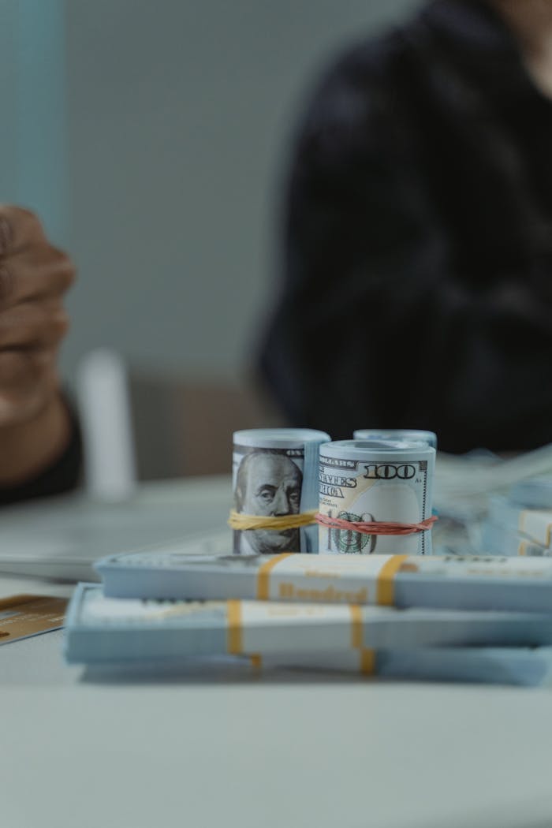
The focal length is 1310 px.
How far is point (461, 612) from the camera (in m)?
0.547
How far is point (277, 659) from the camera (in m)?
0.555
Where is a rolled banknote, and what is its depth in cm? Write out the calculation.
Position in the image: (274, 490)
Edge pixels: (270, 552), (280, 428)
Span in the image = sqrt((280 - 270)**2 + (552 - 428)**2) = 124 px
Actual span ~ 6.2 cm
Depth = focal length * actual span / span in the image = 1310 * 6.2 / 124 = 65.5 cm
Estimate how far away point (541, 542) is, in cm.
64.1
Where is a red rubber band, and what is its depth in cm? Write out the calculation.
Position in the image: (374, 526)
Edge pixels: (316, 522), (430, 527)
Span in the image = sqrt((430 - 316)**2 + (527 - 522)**2) = 114 px
Actual span ~ 5.4 cm
Depth = focal length * actual span / span in the image = 1310 * 5.4 / 114 = 62.1 cm
